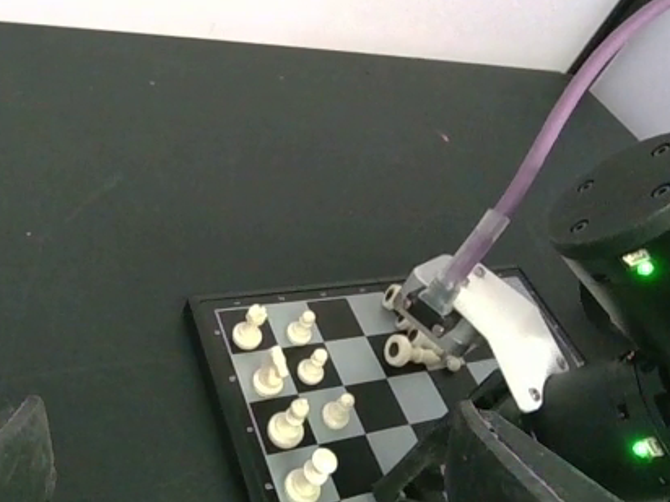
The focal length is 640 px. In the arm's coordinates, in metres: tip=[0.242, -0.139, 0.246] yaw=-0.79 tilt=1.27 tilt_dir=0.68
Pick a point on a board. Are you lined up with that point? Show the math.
Board: pixel (399, 402)
Spot straight below the gripper: below the picture
Error right in the picture ≈ 0.158 m
Error up in the picture ≈ 0.159 m
Picture right, in the arm's axes = (cos(yaw), sin(yaw)) = (cos(-0.79), sin(-0.79)) = (0.704, -0.710)
Picture up, in the arm's axes = (-sin(yaw), cos(yaw)) = (0.710, 0.704)
Move = error right × picture right + error up × picture up = 0.158 × (0.704, -0.710) + 0.159 × (0.710, 0.704) = (0.224, 0.000) m
New position = tip + move = (0.242, -0.139) + (0.224, 0.000) = (0.466, -0.139) m
Distance to move = √(0.224² + 0.000²) = 0.224 m
Lined up (within 0.02 m)? 0.224 ≥ 0.02, so no
